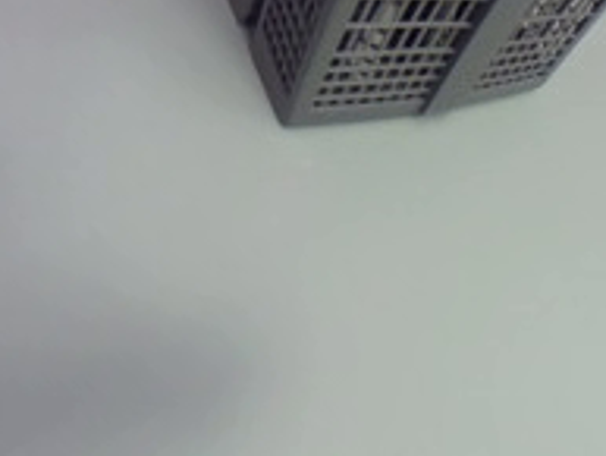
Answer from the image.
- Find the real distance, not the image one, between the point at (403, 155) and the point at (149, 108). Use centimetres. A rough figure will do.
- 11cm
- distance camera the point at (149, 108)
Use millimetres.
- 290mm
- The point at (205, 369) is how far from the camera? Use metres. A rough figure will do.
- 0.24m
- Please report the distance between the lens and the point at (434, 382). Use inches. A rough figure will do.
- 10in
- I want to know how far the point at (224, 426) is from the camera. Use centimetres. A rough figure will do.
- 23cm
